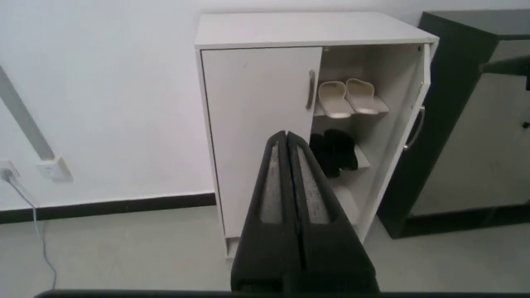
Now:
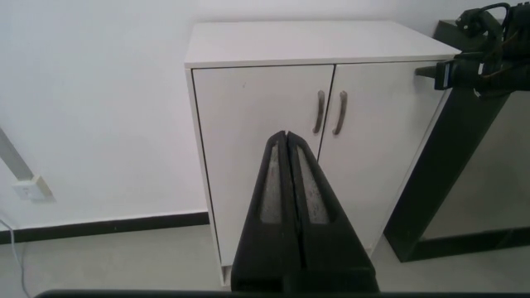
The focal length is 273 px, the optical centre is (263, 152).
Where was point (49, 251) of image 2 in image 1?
[67, 228]
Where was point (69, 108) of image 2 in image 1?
[89, 92]
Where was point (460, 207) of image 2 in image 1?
[445, 184]
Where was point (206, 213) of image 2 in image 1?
[213, 194]
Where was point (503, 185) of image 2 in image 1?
[482, 162]
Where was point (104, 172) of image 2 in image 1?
[118, 153]
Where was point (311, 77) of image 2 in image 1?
[304, 58]
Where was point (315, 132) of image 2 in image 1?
[308, 108]
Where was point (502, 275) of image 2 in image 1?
[486, 250]
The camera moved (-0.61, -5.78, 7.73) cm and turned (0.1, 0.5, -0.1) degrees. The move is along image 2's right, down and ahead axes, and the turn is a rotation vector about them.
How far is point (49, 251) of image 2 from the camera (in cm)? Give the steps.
Match in image 1: (67, 228)
Lens distortion: small
Without the rotation = (67, 228) rotated by (-0.1, -0.5, 0.1) degrees = (63, 229)
Parallax in y = 229 - 251 = -22 px
Pixels from centre = 229 - 152 = 77 px
Depth = (focal length * move down - pixels from centre * move ahead) / parallax = (273 * (-5.78) - 77 * 7.73) / (-22) = (-1577.94 - 595.21) / (-22) = -2173.15 / (-22) = 98.8 cm
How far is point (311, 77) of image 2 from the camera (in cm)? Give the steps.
Match in image 1: (304, 58)
Lens distortion: small
Without the rotation = (304, 58) rotated by (-0.1, -0.5, 0.1) degrees = (302, 59)
Parallax in y = 59 - 77 = -18 px
Pixels from centre = 59 - 152 = -93 px
Depth = (focal length * move down - pixels from centre * move ahead) / parallax = (273 * (-5.78) - (-93) * 7.73) / (-18) = (-1577.94 - (-718.89)) / (-18) = -859.05 / (-18) = 47.7 cm
